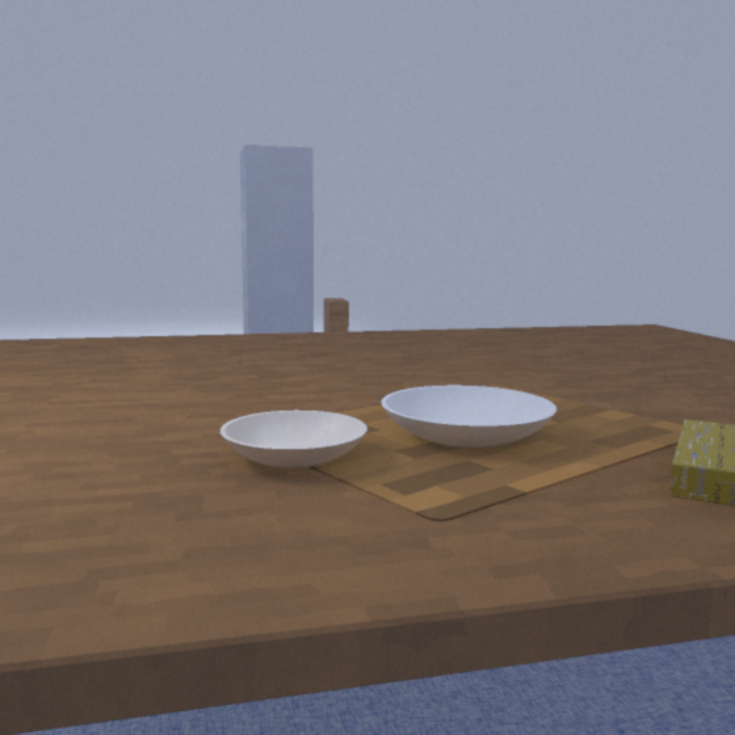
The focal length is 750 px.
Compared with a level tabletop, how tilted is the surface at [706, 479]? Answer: 90°
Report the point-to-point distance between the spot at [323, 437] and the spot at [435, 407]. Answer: 11.3 cm
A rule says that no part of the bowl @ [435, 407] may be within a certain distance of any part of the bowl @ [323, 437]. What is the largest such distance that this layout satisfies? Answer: 2.3 cm
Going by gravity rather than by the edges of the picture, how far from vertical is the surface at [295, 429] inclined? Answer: 50°
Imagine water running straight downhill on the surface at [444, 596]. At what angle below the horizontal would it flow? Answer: 0°
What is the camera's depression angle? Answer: 11°
